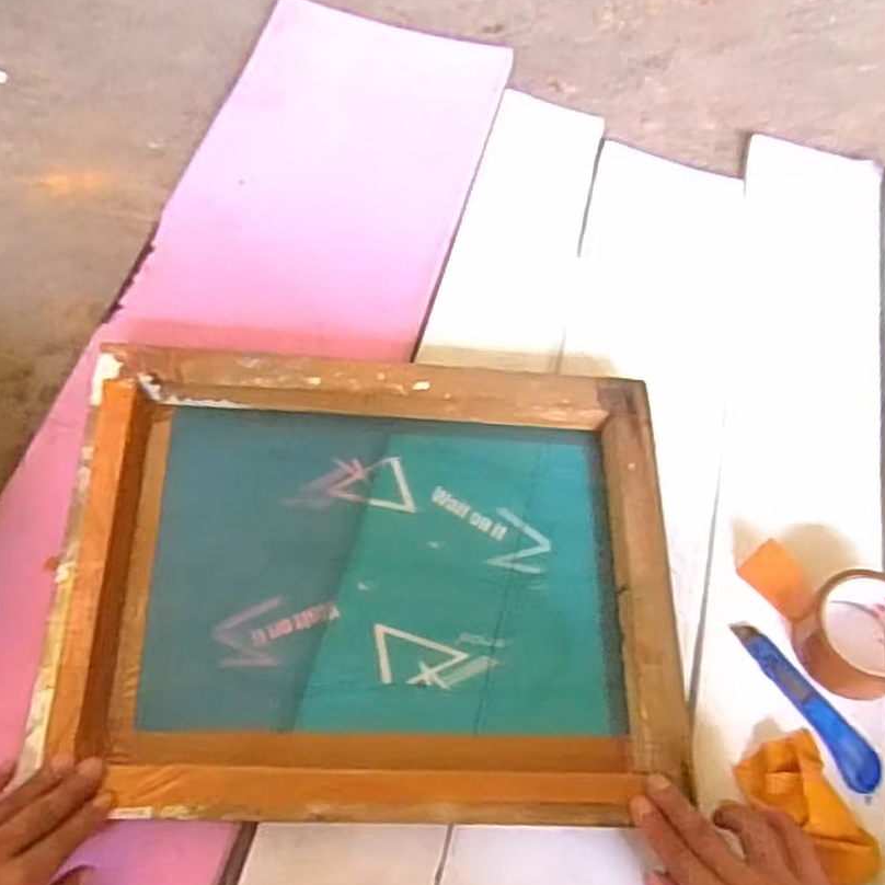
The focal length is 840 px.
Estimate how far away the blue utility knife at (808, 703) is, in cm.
66.3
